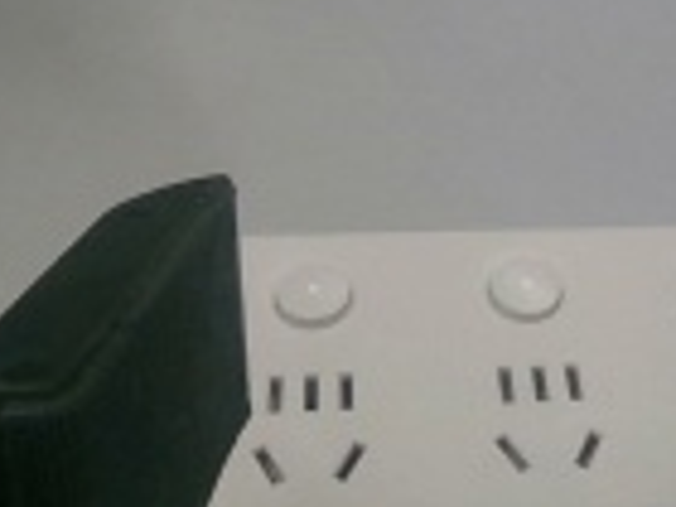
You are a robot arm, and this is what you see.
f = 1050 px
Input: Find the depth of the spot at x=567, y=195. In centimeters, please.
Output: About 26.9cm.
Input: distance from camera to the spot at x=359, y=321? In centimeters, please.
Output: 20.5cm.
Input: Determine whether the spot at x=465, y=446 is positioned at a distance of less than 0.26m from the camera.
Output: yes
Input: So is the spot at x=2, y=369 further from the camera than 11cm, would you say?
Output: no
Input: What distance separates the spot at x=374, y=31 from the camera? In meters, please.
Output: The camera is 0.316m from the spot at x=374, y=31.
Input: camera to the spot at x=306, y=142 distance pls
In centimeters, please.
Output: 28.4cm, roughly.
